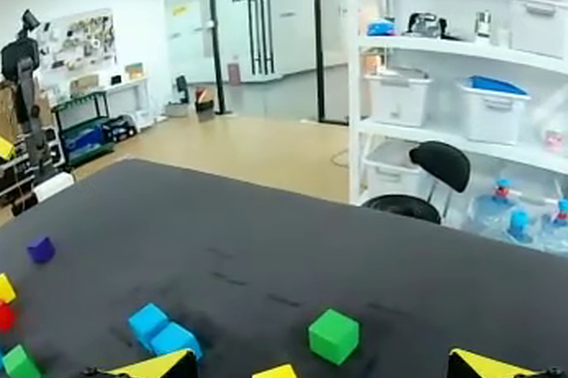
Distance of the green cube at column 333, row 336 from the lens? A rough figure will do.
26 centimetres
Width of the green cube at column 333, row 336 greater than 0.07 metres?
no
